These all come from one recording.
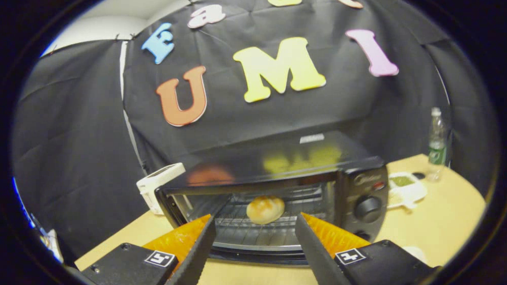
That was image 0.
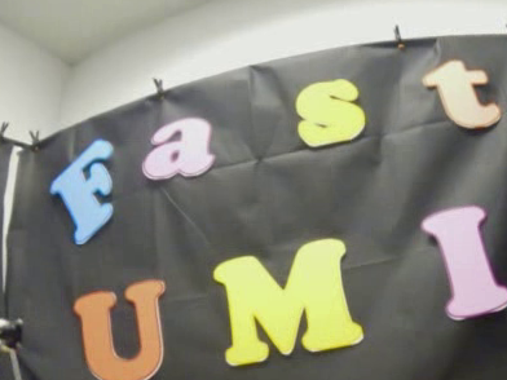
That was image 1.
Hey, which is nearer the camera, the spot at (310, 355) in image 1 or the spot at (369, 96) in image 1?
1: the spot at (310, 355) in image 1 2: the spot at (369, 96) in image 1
1
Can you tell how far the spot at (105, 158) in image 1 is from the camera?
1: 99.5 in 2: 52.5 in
2
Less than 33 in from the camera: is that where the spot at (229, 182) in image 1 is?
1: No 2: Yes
1
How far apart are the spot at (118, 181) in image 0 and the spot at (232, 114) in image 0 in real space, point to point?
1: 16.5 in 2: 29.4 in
2
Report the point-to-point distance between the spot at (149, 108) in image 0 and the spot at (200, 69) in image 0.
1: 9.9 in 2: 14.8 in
2
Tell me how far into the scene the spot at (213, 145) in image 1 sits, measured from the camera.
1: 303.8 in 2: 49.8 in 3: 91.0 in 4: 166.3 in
2
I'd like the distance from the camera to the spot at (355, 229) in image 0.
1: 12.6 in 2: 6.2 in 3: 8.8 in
2
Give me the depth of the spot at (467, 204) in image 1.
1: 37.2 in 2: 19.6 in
1
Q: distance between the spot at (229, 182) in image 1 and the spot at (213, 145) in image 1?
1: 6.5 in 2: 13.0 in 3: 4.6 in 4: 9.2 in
1
